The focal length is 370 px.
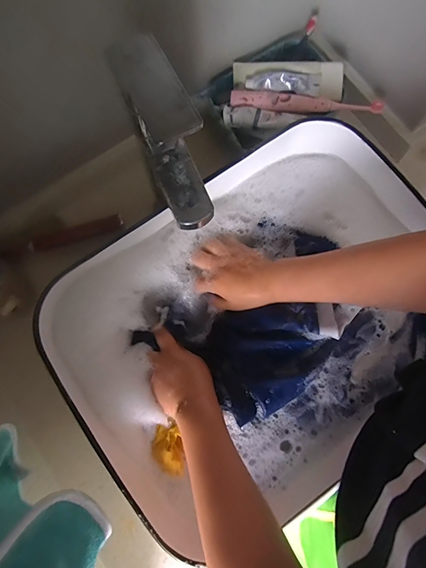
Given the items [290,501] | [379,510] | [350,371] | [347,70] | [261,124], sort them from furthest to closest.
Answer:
1. [347,70]
2. [261,124]
3. [350,371]
4. [290,501]
5. [379,510]

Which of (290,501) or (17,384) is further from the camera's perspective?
(17,384)

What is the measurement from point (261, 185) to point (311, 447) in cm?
36.7

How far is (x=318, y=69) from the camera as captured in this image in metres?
0.593

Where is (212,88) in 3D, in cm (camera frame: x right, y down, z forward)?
(0.0, -31.4, 61.9)

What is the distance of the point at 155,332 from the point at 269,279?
17.4cm

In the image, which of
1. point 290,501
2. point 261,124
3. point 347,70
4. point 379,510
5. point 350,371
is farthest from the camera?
point 347,70

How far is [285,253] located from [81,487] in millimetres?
448

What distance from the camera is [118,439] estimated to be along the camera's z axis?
44.7 cm

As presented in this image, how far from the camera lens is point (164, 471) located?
45.0 cm

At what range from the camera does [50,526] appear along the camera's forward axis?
0.251 m

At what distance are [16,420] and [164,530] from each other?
27.2 centimetres

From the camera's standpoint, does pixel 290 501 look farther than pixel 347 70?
No

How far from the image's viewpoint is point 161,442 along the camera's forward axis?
45.0cm

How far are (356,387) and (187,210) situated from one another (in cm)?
31.7

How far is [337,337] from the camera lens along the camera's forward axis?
0.483 metres

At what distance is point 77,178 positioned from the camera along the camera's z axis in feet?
2.060

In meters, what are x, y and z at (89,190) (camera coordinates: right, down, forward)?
(-0.207, -0.156, 0.640)

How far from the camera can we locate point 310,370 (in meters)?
0.486

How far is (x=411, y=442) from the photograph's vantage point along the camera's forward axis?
0.269 m

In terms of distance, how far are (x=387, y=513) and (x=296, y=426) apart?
23.4 centimetres

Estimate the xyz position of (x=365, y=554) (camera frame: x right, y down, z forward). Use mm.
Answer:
(99, 176, 230)

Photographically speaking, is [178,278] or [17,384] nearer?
[178,278]
